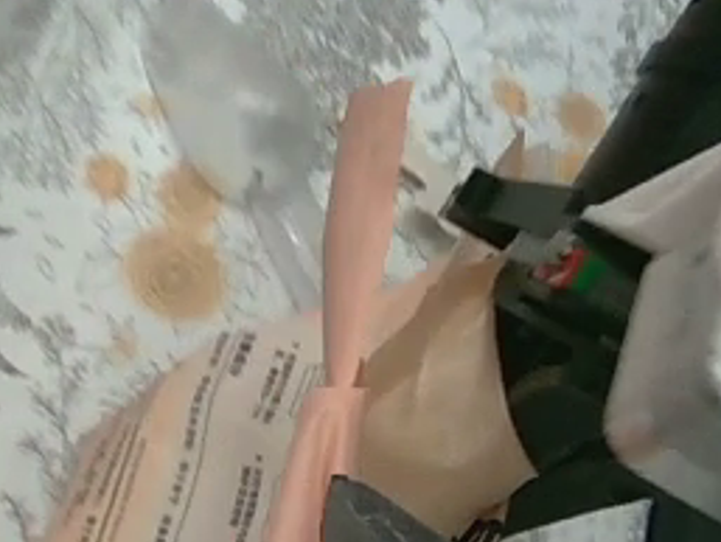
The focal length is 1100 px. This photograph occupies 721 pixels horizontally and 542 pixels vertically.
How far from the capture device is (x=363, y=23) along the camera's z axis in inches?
23.07

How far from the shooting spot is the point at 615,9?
657 mm

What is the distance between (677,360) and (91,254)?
345 mm

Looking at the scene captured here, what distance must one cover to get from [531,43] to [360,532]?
1.714 feet

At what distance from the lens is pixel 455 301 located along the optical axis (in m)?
0.257

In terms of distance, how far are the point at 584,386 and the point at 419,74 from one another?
15.19 inches

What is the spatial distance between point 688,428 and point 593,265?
0.056 m

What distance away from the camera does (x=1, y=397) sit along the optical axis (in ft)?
1.392

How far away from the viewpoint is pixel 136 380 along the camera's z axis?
1.477ft

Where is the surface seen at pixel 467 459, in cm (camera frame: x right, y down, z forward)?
(2.2, 4.1, 24.3)

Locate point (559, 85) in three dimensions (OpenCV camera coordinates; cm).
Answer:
(9.9, -9.5, 61.5)

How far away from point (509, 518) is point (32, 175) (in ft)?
0.945

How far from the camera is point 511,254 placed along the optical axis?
0.836ft

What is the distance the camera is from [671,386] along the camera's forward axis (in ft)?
0.527

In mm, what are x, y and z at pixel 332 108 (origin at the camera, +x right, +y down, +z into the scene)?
(-16, -78, 554)

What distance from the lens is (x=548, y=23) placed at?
63.3cm

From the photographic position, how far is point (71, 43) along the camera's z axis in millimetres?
514

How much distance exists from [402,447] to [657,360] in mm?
82
